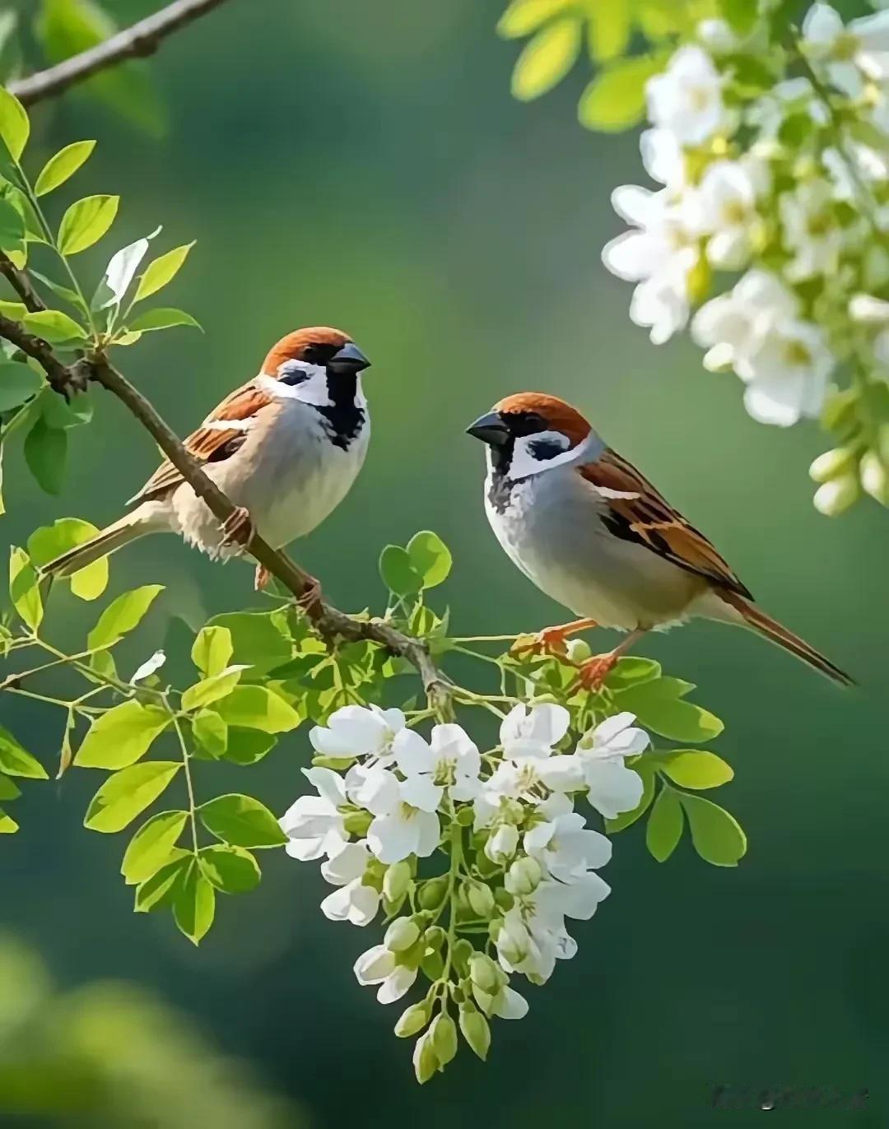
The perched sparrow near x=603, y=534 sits 65.2 centimetres from the camera.
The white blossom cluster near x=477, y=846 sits 53.3 centimetres from the camera.
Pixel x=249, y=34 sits 86.7 centimetres from the camera.
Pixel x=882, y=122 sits 42.3 centimetres from the camera.
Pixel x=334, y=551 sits 80.0 centimetres from the camera.
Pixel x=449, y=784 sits 53.4 centimetres from the camera.
